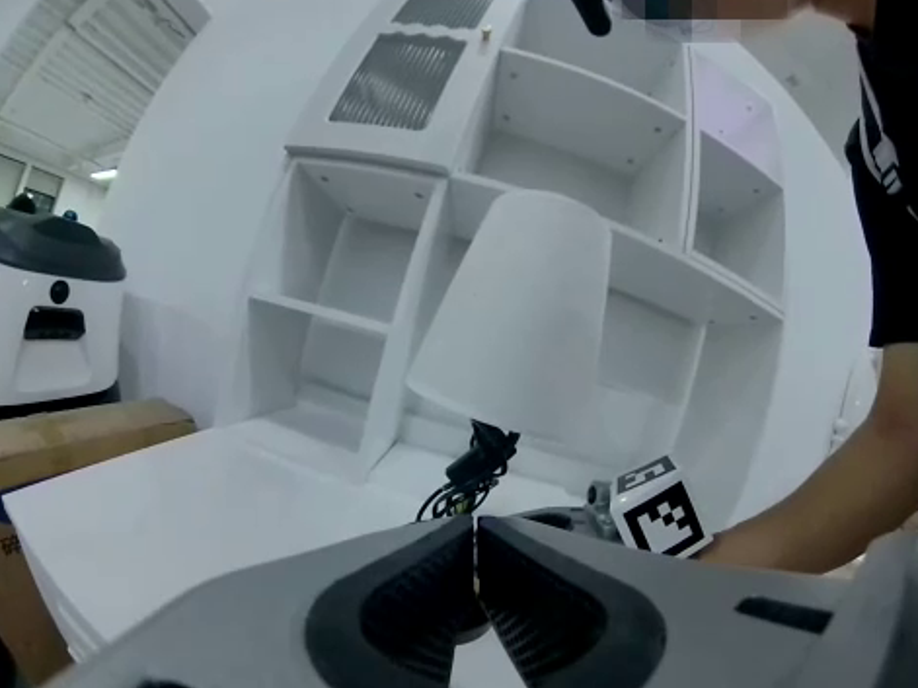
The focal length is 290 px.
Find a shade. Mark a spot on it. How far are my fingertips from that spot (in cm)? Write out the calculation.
Where the fingertips would meet: at (494, 511), depth: about 11.0 cm
Shade: at (533, 314), depth: about 18.2 cm
Forward = object depth - fingertip depth = 18.2 - 11.0 = 7.2 cm
Right of the fingertips: about 2.9 cm
Down from the fingertips: about -9.2 cm
Distance = sqrt(forward^2 + right^2 + down^2) = sqrt(7.2^2 + 2.9^2 + (-9.2)^2) = 12.0 cm
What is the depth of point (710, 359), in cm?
62.9
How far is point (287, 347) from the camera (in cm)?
55.8
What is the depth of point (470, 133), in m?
0.425
